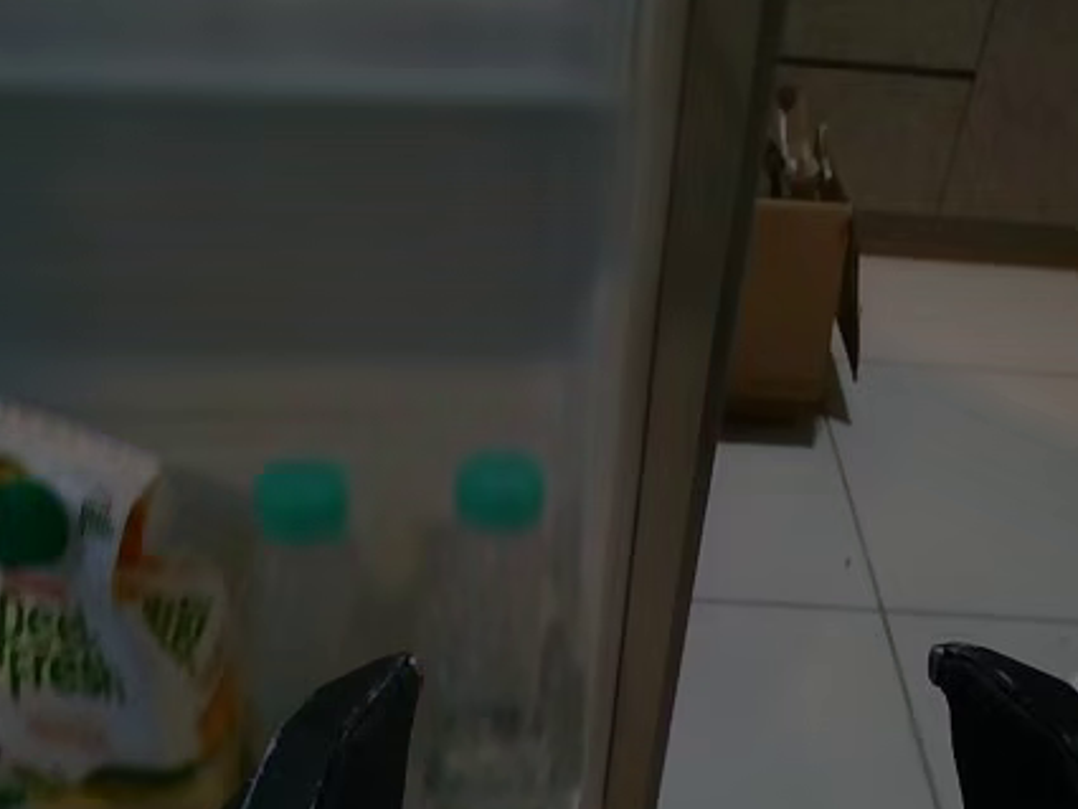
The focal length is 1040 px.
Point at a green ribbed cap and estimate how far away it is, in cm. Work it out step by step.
Position in the image: (303, 508)
Opposite edges: (254, 502), (348, 502)
Span in the image = 348 − 254 = 94 px
Physical span ≈ 2.8 cm
Distance from the camera = focal length × physical span ÷ span in the image = 1040 × 2.8 ÷ 94 = 31.0 cm
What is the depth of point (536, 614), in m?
0.359
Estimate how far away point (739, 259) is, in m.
0.343
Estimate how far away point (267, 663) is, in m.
0.344
